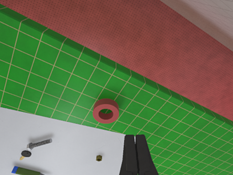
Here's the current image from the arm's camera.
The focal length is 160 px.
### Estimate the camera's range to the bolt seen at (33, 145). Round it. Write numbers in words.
Forty-one centimetres

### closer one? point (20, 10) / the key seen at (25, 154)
The key seen at (25, 154)

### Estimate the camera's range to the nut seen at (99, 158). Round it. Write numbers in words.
Forty-five centimetres

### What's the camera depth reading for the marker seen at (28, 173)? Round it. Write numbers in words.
Forty-eight centimetres

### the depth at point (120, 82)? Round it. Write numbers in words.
Thirty-three centimetres

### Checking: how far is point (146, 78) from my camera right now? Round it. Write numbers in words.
Thirty-five centimetres

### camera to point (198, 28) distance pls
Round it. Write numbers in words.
Eighty-five centimetres

